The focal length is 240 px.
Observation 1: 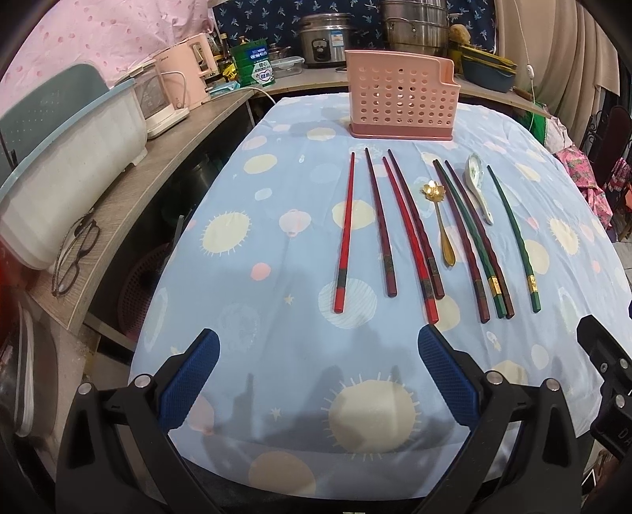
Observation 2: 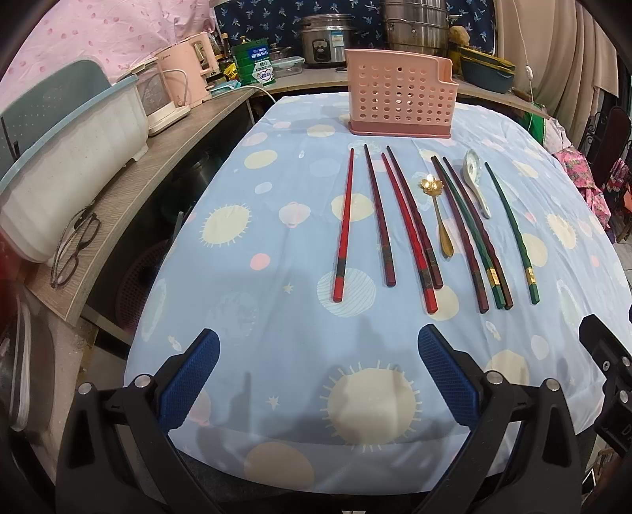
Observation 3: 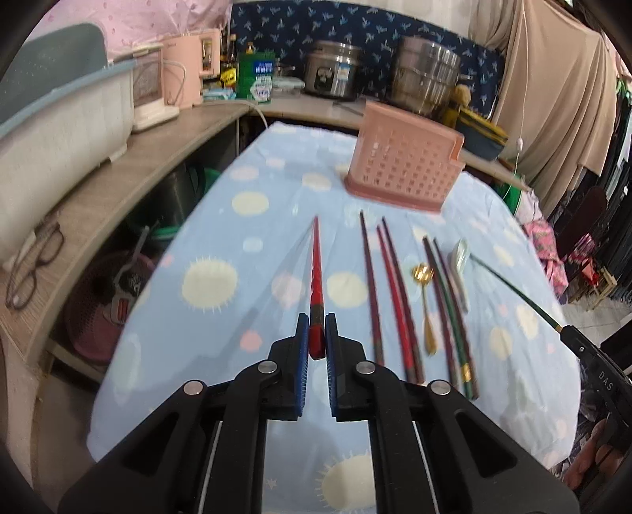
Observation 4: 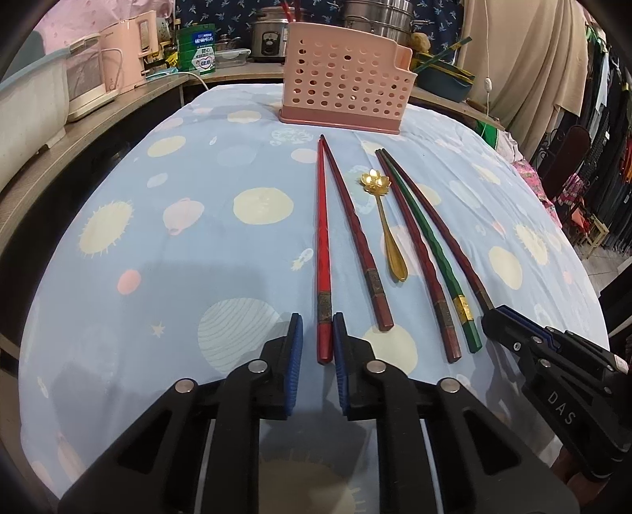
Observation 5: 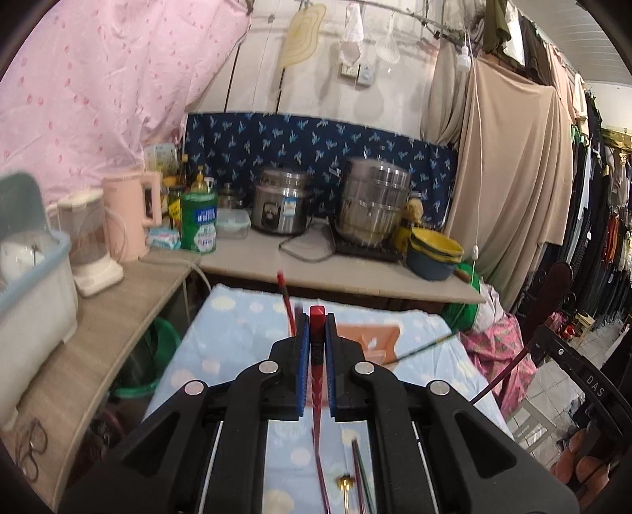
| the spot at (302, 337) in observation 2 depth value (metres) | 0.178 |
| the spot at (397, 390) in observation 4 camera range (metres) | 0.064 |
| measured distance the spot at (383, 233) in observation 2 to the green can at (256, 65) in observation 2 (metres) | 0.758 |
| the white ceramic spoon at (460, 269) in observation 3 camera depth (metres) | 0.305 |
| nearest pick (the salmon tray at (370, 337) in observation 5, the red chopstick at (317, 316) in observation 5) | red chopstick |
